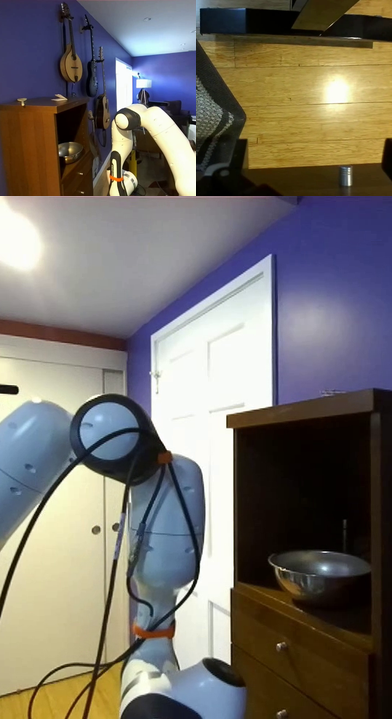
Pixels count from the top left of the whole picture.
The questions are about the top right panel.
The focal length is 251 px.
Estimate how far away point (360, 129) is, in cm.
91.3
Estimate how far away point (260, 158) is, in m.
0.905
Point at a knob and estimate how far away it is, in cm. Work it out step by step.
Position in the image: (346, 175)
Edge pixels: (345, 165), (345, 187)
Apparent size = 187 - 165 = 22 px
True size: about 1.8 cm
Distance = focal length * true size / apparent size = 251 * 1.8 / 22 = 20.5 cm
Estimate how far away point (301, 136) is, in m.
0.902
